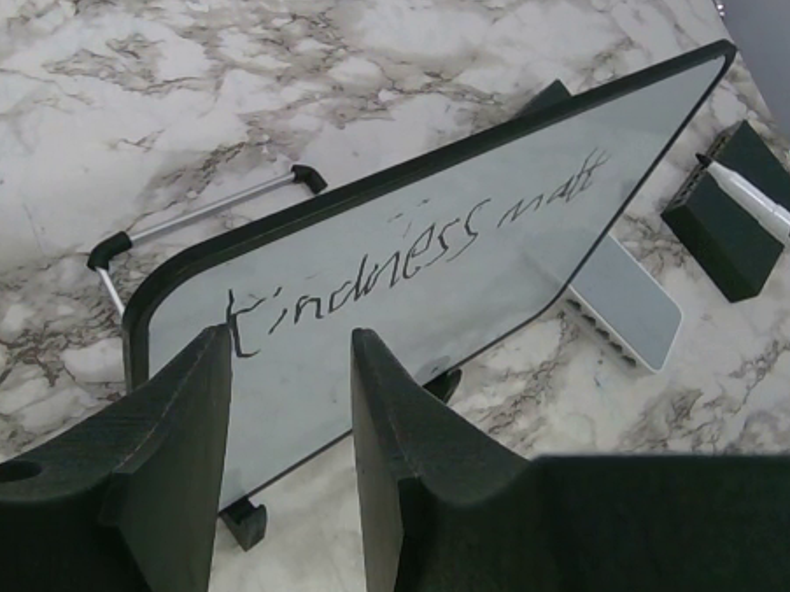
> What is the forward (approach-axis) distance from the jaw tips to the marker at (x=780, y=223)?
The marker at (x=780, y=223): 9.9 cm.
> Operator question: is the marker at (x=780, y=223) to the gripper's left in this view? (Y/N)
N
